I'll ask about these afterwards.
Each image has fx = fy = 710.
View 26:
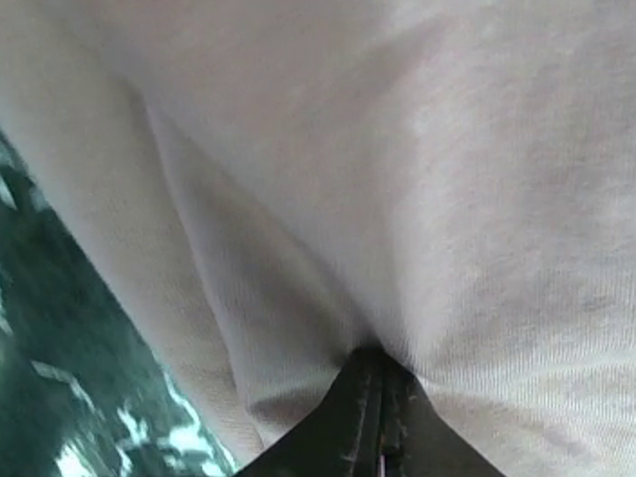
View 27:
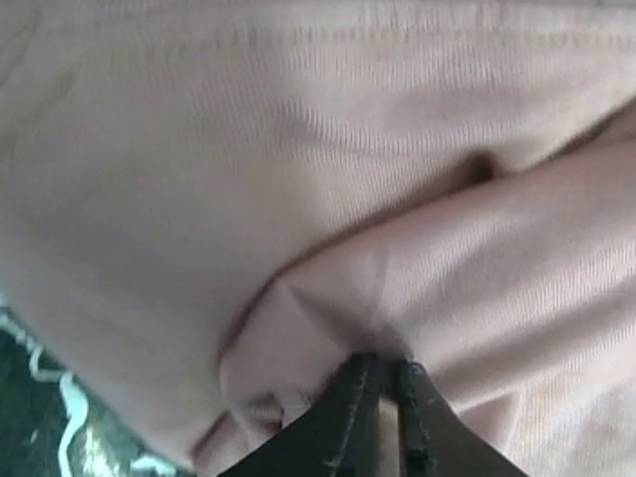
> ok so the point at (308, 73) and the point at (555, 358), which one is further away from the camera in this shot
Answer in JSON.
{"estimate": "point at (555, 358)"}
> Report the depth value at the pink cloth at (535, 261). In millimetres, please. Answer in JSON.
{"estimate_mm": 130}
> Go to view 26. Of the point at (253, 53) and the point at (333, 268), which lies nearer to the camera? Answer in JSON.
{"estimate": "point at (253, 53)"}
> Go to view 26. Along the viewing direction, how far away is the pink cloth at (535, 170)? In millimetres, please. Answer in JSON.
{"estimate_mm": 112}
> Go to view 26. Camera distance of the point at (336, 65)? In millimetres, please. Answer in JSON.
{"estimate_mm": 101}
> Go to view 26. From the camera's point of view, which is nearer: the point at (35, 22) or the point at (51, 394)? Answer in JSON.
{"estimate": "point at (35, 22)"}
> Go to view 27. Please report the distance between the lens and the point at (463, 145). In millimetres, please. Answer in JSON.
{"estimate_mm": 116}
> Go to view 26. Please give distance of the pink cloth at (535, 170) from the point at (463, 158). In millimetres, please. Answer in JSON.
{"estimate_mm": 13}
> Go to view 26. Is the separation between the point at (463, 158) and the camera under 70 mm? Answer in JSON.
{"estimate": false}
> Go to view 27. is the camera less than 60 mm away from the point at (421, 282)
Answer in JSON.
{"estimate": false}
